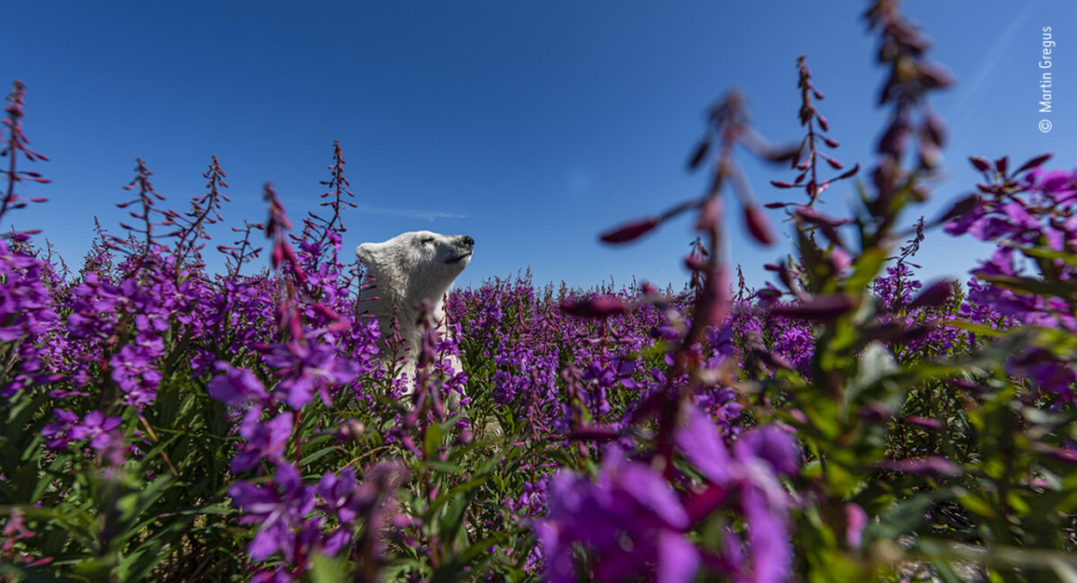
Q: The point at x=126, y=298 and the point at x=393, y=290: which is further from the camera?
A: The point at x=393, y=290
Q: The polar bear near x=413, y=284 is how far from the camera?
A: 1617 mm
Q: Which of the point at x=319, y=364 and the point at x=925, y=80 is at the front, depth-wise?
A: The point at x=925, y=80
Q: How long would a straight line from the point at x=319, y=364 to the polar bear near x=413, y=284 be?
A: 1159 mm
